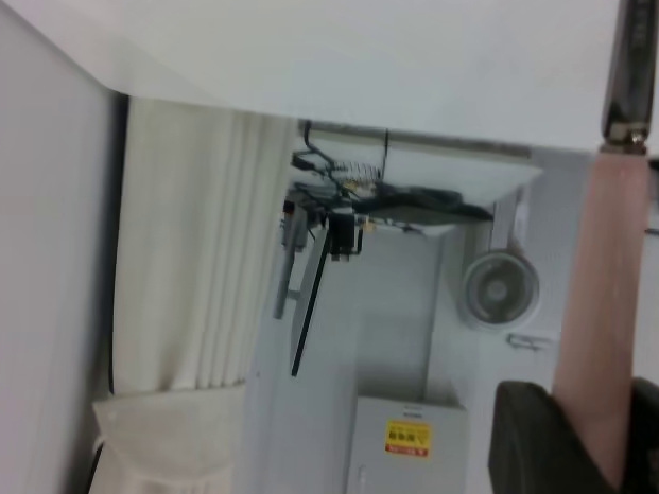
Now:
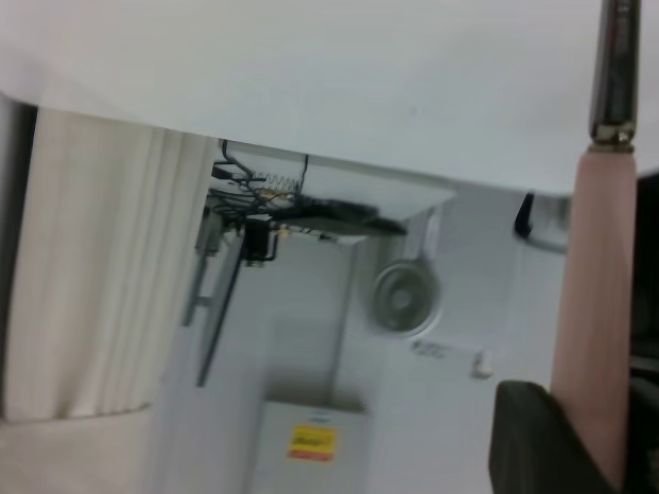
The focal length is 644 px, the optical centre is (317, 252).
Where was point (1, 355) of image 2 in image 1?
[108, 333]
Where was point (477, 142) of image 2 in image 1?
[554, 95]
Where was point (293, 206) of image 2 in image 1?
[376, 196]
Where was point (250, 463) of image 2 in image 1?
[346, 458]
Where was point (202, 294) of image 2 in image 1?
[291, 288]
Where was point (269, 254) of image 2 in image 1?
[354, 248]
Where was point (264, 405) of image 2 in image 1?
[357, 400]
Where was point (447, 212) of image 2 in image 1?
[538, 199]
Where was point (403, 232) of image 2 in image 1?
[490, 218]
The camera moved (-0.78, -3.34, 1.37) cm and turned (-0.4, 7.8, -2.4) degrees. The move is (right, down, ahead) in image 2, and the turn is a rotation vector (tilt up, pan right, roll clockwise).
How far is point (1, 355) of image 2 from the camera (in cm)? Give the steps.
Same point in image 1: (108, 333)
Lens distortion: small
Corrected for the turn = (108, 333) rotated by (0.4, -7.8, 2.4) degrees = (3, 322)
Shift in y = 322 − 355 = -33 px
Pixels from centre = 322 − 252 = 70 px
Depth = (focal length × move down − pixels from centre × move ahead) ÷ shift = (644 × (-3.34) − 70 × 1.37) ÷ (-33) = (-2150.96 − 95.9) ÷ (-33) = -2246.86 ÷ (-33) = 68.1 cm
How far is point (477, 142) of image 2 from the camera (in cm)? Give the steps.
Same point in image 1: (554, 95)
Lens distortion: small
Corrected for the turn = (554, 95) rotated by (0.4, -7.8, 2.4) degrees = (465, 104)
Shift in y = 104 − 142 = -38 px
Pixels from centre = 104 − 252 = -148 px
Depth = (focal length × move down − pixels from centre × move ahead) ÷ shift = (644 × (-3.34) − (-148) × 1.37) ÷ (-38) = (-2150.96 − (-202.76)) ÷ (-38) = -1948.2 ÷ (-38) = 51.3 cm
